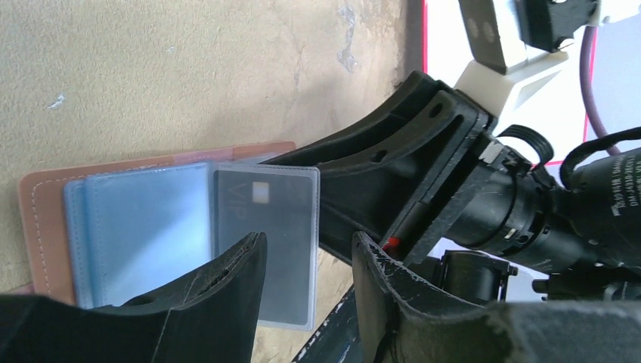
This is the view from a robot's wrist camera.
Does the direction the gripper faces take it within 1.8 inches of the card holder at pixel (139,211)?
Nope.
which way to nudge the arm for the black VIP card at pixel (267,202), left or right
My answer: left.
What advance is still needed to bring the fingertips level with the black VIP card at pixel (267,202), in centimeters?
2.4 centimeters or so.
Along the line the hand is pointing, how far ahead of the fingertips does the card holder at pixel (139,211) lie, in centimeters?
Approximately 0.6 centimeters.
